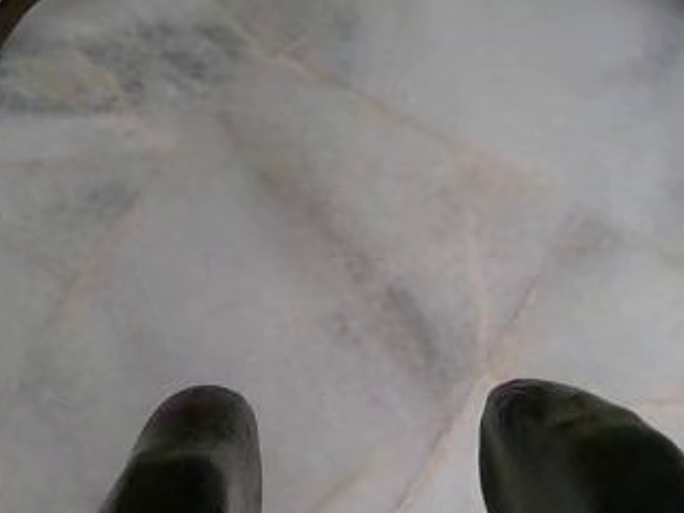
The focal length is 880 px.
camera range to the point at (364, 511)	634 millimetres
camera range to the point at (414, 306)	681 millimetres
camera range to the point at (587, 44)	739 millimetres
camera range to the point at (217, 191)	719 millimetres
